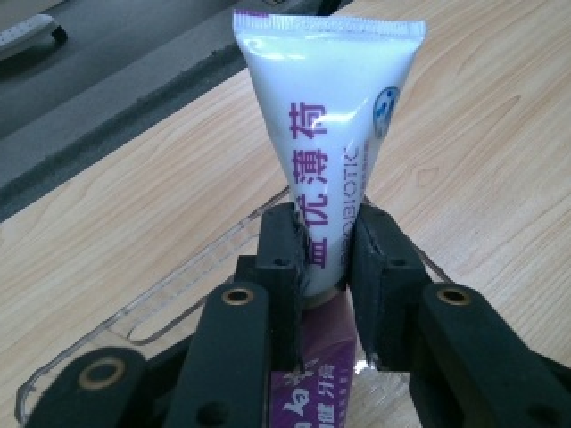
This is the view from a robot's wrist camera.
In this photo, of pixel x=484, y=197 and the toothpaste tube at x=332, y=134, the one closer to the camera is the toothpaste tube at x=332, y=134.
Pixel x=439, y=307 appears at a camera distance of 6.8 cm.
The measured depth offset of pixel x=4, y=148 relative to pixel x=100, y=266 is 100.1 cm.
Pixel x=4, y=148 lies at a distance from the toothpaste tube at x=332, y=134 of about 151.2 cm.
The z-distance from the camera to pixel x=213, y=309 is 6.7 cm.
